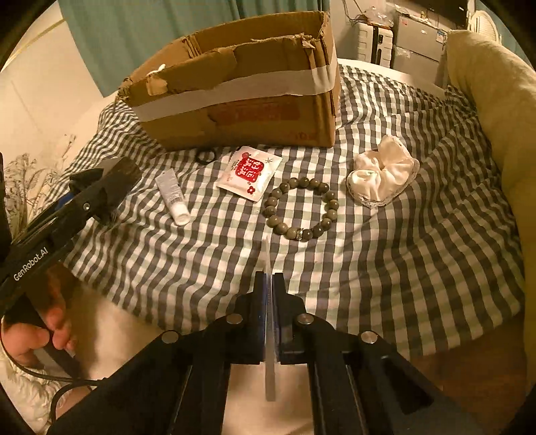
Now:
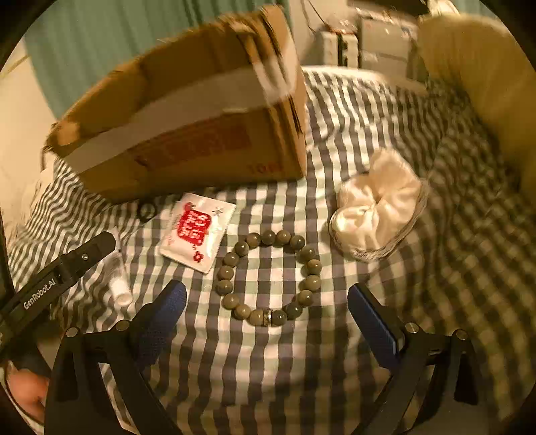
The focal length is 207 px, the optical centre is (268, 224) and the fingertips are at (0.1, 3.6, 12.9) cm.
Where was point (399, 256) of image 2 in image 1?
[392, 206]
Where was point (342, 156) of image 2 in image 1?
[361, 136]
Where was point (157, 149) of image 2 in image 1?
[227, 110]
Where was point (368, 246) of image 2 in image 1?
[372, 197]
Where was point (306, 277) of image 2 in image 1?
[327, 211]
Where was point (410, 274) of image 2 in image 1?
[399, 219]
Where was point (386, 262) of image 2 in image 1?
[383, 209]
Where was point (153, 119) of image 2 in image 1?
[233, 89]
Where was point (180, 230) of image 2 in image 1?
[238, 170]
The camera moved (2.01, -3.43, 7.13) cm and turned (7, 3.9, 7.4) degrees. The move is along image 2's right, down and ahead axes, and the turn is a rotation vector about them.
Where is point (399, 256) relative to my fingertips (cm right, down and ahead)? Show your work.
Same point in image 1: (392, 206)
Lens distortion: too large to triangulate
Estimated depth ~ 12.3 cm
Right of the camera ~ 9.2 cm
Down from the camera ~ 2.2 cm
Offset = (right, down, depth) - fingertips = (9.2, 2.2, 12.3) - (0.1, 3.6, 12.9) = (9.1, -1.4, -0.6) cm
If I closed now, would that point be between the fingertips? no
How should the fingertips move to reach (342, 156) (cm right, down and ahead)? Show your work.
Same point in image 1: (361, 136)
Lens distortion: too large to triangulate
Estimated depth ~ 19.6 cm
Right of the camera ~ 7.7 cm
Down from the camera ~ -7.1 cm
Offset = (right, down, depth) - fingertips = (7.7, -7.1, 19.6) - (0.1, 3.6, 12.9) = (7.6, -10.7, 6.7) cm
If I closed now, would that point be between the fingertips? no
